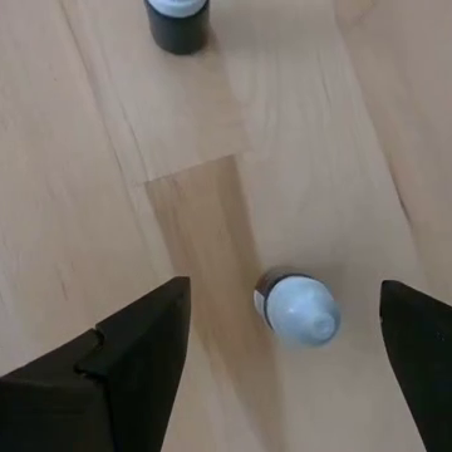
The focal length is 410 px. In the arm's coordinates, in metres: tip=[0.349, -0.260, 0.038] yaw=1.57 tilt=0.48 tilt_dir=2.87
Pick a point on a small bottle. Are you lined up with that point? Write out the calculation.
Small bottle: at (294, 300)
Spot straight below the gripper: (294, 300)
Error right in the image ≈ -0.002 m
Error up in the image ≈ 0.000 m
Image right, in the arm's axes = (cos(yaw), sin(yaw)) = (cos(1.57), sin(1.57)) = (0.001, 1.000)
Image up, in the arm's axes = (-sin(yaw), cos(yaw)) = (-1.000, 0.001)
Move = error right · image right + error up · image up = -0.002 · (0.001, 1.000) + 0.000 · (-1.000, 0.001) = (0.000, -0.002) m
Goal = tip + move = (0.349, -0.260) + (0.000, -0.002) = (0.349, -0.262) m
Length of the move = √(0.000² + (-0.002)²) = 0.002 m
Lined up (within 0.02 m)? 0.002 < 0.02, so yes
